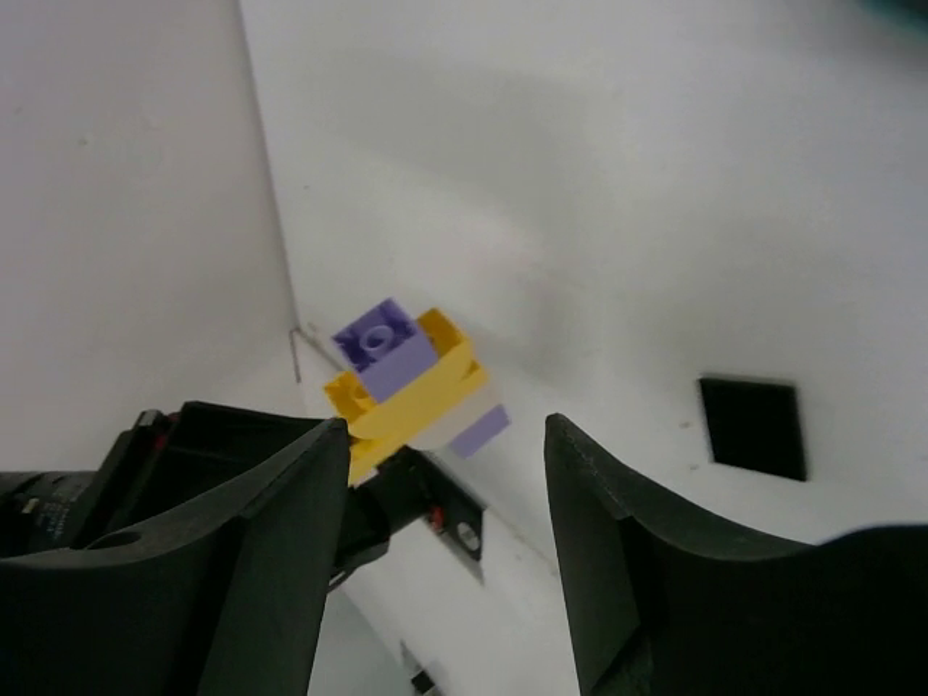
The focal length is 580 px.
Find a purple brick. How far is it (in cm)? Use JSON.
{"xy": [384, 347], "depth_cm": 23.0}
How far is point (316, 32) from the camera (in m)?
0.45
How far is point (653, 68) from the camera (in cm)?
24.9
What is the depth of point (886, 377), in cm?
22.2
